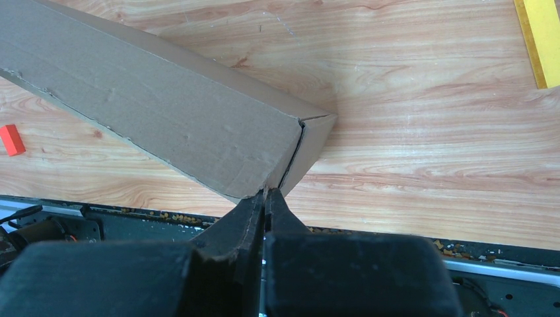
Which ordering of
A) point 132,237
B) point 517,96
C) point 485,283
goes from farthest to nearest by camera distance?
point 132,237, point 485,283, point 517,96

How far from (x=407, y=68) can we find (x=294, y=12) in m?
0.14

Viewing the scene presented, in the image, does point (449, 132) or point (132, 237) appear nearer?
point (449, 132)

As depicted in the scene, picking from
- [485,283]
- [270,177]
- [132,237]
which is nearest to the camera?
[270,177]

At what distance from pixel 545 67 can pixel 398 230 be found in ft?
0.68

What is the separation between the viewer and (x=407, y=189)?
315 mm

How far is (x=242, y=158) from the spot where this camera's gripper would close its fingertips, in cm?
2.4

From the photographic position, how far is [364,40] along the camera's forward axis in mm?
301

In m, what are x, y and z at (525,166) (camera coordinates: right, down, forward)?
(0.246, 0.009, 0.278)

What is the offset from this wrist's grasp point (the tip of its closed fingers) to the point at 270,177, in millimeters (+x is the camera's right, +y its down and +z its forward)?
(2, -7, 8)

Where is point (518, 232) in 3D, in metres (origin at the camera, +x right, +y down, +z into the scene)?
(0.249, 0.079, 0.290)

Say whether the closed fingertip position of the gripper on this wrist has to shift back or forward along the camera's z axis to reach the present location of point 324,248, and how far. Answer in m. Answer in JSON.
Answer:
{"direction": "back", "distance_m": 0.115}

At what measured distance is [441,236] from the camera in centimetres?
31.3

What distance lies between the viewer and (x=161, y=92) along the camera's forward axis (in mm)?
180

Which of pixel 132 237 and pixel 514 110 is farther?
pixel 132 237

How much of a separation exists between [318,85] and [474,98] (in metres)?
0.16

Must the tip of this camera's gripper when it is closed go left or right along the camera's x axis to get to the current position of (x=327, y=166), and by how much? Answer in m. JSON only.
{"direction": "right", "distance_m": 0.065}

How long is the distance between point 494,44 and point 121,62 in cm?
32.6

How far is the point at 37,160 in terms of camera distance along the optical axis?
1.601 feet

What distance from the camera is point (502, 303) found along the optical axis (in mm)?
300

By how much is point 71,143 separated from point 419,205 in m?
0.52

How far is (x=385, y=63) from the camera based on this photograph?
0.980ft

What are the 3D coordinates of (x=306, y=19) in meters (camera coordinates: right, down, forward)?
(0.032, -0.153, 0.315)

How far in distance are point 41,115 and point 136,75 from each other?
0.41 metres

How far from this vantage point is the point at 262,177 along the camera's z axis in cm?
15.4

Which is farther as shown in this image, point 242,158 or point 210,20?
point 210,20

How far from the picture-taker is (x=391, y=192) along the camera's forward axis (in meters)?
0.32
